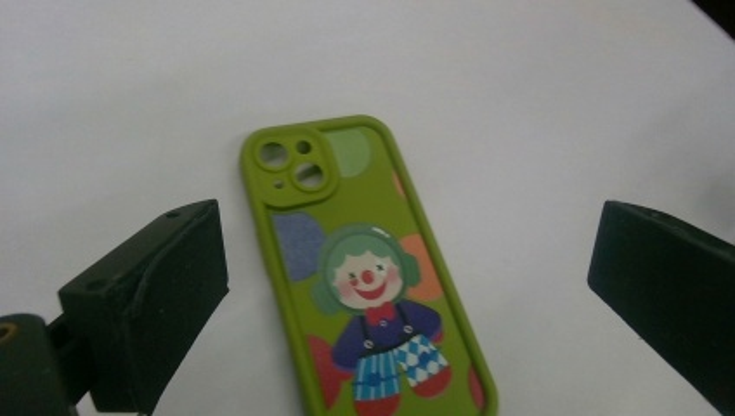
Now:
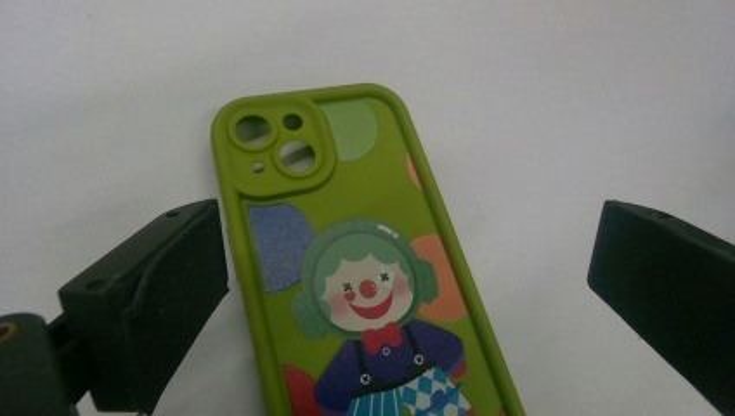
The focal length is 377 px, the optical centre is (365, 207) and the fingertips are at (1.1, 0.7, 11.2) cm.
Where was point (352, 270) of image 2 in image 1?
[355, 263]
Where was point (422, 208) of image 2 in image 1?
[406, 214]
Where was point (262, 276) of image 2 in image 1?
[287, 269]
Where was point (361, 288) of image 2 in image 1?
[362, 276]
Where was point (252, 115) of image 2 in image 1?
[271, 142]
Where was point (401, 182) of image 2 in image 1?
[389, 194]
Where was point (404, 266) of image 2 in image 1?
[394, 258]
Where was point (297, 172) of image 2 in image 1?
[309, 187]
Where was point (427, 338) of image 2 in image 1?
[413, 313]
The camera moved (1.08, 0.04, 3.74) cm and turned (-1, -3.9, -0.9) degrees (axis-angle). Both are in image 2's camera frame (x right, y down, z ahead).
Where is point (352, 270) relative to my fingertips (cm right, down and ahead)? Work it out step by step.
Match in image 1: (355, 263)
Lens distortion: small
Without the rotation = (355, 263) rotated by (1, 3.9, 0.9) degrees = (380, 256)
Disparity in x = 380 - 352 = 28 px
Pixels from centre = 380 - 365 = 15 px
Depth = (focal length * move right - pixels from centre * move ahead) / disparity = (377 * 1.08 - 15 * 3.74) / 28 = (407.16 - 56.1) / 28 = 351.06 / 28 = 12.5 cm
Right of the camera = (x - centre x) * depth / focal length = (352 - 365) * 12.5 / 377 = -0.4 cm
Down from the camera = (y - centre y) * depth / focal length = (270 - 207) * 12.5 / 377 = 2.1 cm
Offset = (right, down, depth) - fingertips = (-0.4, 2.1, 12.5) - (1.1, 0.7, 11.2) = (-1.5, 1.4, 1.3) cm
Between the fingers? maybe
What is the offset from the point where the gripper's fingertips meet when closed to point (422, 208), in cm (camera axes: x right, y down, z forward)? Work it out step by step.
Match in image 1: (406, 214)
Lens distortion: small, but there's too little parallax to triangulate reliably
Estimated depth ≈ 14.0 cm
Right of the camera = (x - centre x) * depth / focal length = (422 - 365) * 14.0 / 377 = 2.1 cm
Down from the camera = (y - centre y) * depth / focal length = (208 - 207) * 14.0 / 377 = 0.0 cm
Offset = (right, down, depth) - fingertips = (2.1, 0.0, 14.0) - (1.1, 0.7, 11.2) = (1.0, -0.7, 2.8) cm
Between the fingers? no
